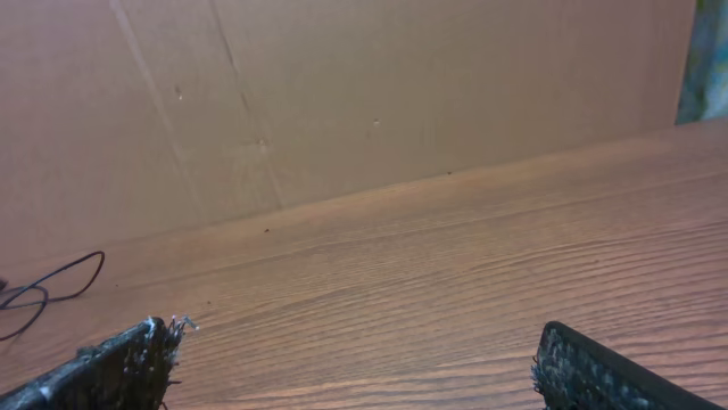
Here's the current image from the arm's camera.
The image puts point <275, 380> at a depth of 32cm.
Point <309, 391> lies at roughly 30cm from the camera.
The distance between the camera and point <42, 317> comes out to 51cm.
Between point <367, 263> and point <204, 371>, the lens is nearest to point <204, 371>.
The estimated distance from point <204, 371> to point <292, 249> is 20cm.
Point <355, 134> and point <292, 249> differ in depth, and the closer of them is point <292, 249>.
